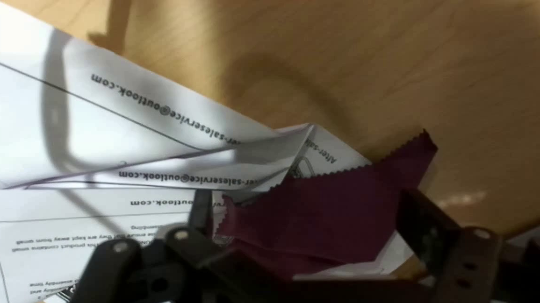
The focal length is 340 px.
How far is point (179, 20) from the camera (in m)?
0.18
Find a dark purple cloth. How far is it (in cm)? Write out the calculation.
Location: (320, 220)
Opposite edges: (321, 175), (351, 263)
Span in the image = √((351 − 321)² + (263 − 175)²) = 93 px
True span ≈ 6.1 cm
Distance from the camera = focal length × true span ÷ span in the image = 340 × 6.1 ÷ 93 = 22.3 cm
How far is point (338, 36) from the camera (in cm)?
18.0
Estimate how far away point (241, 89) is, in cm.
19.3
